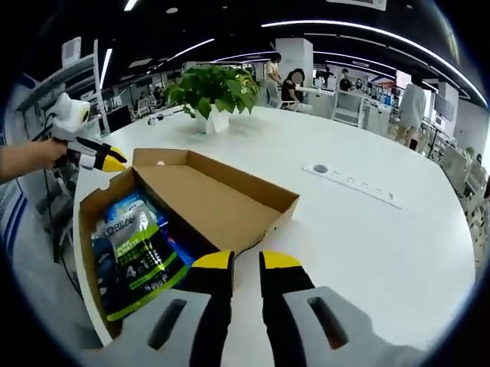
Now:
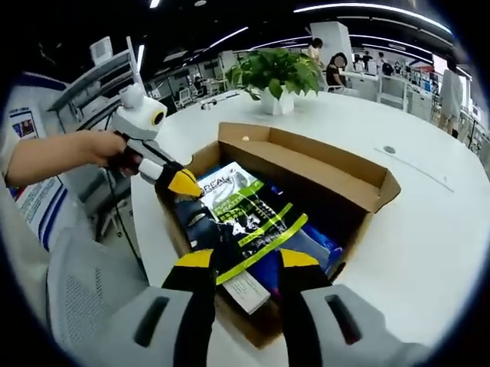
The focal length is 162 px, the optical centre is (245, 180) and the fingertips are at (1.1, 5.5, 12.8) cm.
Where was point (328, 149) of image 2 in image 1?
[238, 175]
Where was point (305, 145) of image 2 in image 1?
[217, 171]
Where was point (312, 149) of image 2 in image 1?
[224, 175]
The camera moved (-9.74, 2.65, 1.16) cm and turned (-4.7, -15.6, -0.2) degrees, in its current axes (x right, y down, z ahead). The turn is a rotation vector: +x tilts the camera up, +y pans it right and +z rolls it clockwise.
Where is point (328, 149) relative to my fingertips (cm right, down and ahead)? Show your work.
Same point in image 1: (238, 175)
Lens distortion: too large to triangulate
Depth by eye ≈ 28.7 cm
Right of the camera ≈ 16.5 cm
Down from the camera ≈ -6.2 cm
Offset = (right, down, depth) - fingertips = (16.5, -6.2, 28.7) - (1.1, 5.5, 12.8) = (15.4, -11.7, 15.9) cm
If I closed now, would that point be between the fingertips? no
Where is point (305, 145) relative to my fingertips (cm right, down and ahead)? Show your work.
Same point in image 1: (217, 171)
Lens distortion: too large to triangulate
Depth by eye ≈ 32.8 cm
Right of the camera ≈ 12.8 cm
Down from the camera ≈ -7.6 cm
Offset = (right, down, depth) - fingertips = (12.8, -7.6, 32.8) - (1.1, 5.5, 12.8) = (11.7, -13.1, 20.0) cm
If I closed now, would that point be between the fingertips? no
